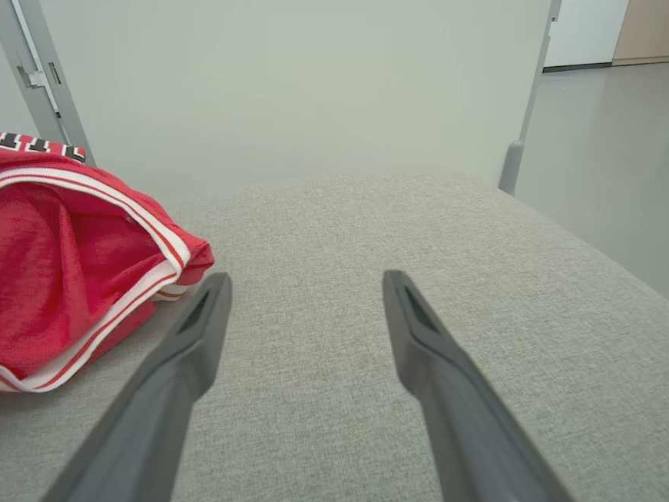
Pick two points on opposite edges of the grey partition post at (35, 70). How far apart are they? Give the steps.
True size: about 8.1 cm
Edge pixels: (15, 78), (60, 62)
Size in the image = sqrt((60 - 15)^2 + (78 - 62)^2) = 48 px
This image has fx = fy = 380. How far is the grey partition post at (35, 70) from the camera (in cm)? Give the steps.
Distance = focal length * true size / size in the image = 380 * 8.1 / 48 = 64.1 cm
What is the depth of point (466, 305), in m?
0.266
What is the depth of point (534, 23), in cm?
77.0
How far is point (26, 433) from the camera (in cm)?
20.1
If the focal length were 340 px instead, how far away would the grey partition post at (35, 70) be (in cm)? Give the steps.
Distance = focal length * true size / size in the image = 340 * 8.1 / 48 = 57.4 cm
